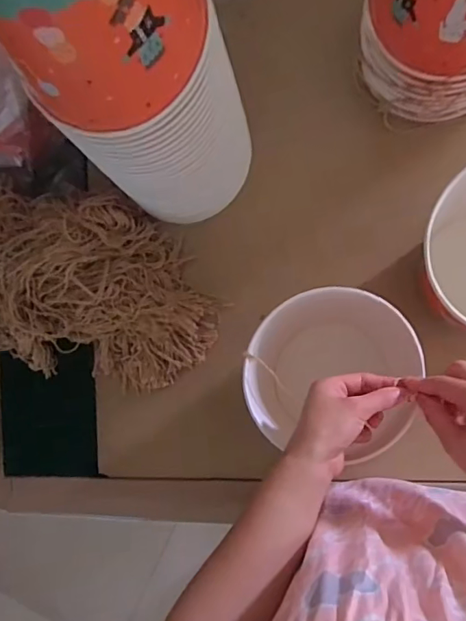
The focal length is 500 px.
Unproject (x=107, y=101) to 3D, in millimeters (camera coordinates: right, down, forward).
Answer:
(-89, -141, 401)

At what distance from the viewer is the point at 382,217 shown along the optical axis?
0.624m

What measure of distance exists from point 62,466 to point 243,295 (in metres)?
0.330

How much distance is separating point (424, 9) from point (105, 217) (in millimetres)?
356

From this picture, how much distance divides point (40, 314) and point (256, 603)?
401 millimetres

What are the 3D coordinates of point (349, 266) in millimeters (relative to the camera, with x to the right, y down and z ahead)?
(145, -41, 630)

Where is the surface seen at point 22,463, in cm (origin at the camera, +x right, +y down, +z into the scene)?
(-28.0, 21.4, 64.6)

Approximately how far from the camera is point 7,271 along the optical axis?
0.597 m

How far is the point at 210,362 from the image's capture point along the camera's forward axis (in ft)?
2.004

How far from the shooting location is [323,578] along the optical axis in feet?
1.022

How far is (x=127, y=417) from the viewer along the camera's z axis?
2.037ft

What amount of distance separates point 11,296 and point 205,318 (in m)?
0.224

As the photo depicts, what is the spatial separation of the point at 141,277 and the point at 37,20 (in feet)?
0.989

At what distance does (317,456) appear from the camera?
38.7 cm

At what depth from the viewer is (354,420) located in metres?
0.406

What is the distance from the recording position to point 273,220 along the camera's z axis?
632 millimetres

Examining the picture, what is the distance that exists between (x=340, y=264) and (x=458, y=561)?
0.379 meters

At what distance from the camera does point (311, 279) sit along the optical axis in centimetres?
63.2
